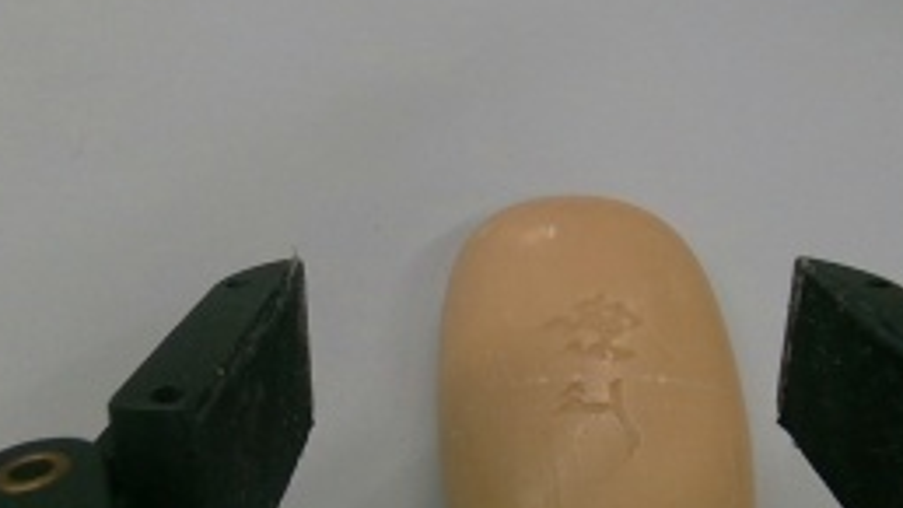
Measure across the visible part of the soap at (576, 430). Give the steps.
Actual span ≈ 5.5 cm
Endpoints: (439, 430), (747, 430)
Span in the image = 747 - 439 = 308 px
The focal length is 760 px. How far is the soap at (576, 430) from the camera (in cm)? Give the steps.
Depth = focal length * actual span / span in the image = 760 * 5.5 / 308 = 13.6 cm
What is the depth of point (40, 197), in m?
0.183
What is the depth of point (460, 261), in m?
0.158
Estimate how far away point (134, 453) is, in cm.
6.7
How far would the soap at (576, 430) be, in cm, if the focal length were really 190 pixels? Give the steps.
Depth = focal length * actual span / span in the image = 190 * 5.5 / 308 = 3.4 cm
